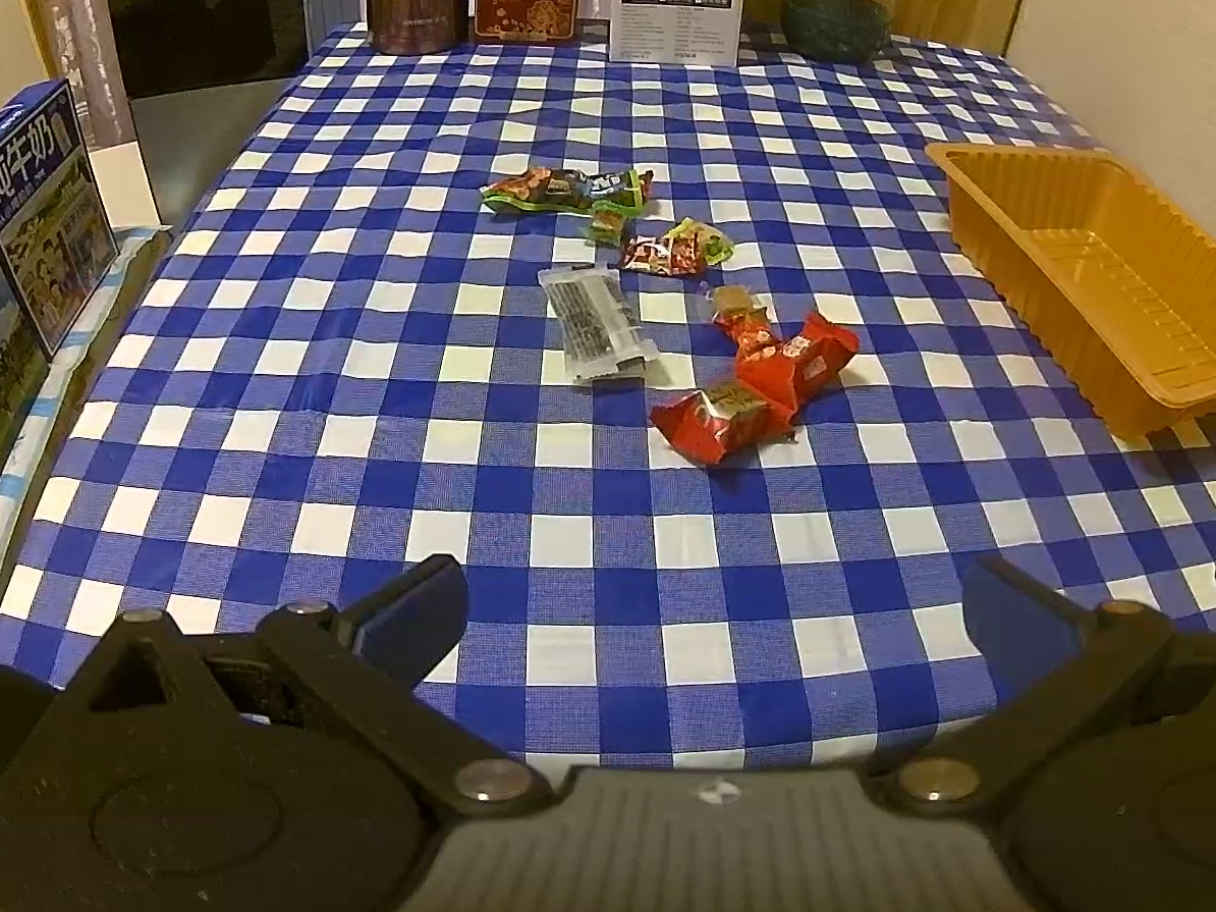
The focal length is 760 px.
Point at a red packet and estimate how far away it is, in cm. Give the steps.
Position in the image: (717, 419)
Edge pixels: (669, 442), (767, 403)
Size in pixels = sqrt((767 - 669)^2 + (442 - 403)^2) = 105 px
Physical size ≈ 5.0 cm
Depth = focal length * physical size / size in pixels = 760 * 5.0 / 105 = 36.2 cm
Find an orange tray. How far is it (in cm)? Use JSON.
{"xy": [1147, 314], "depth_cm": 50.6}
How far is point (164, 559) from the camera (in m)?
0.268
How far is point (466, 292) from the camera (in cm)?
42.8
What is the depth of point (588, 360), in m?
0.381
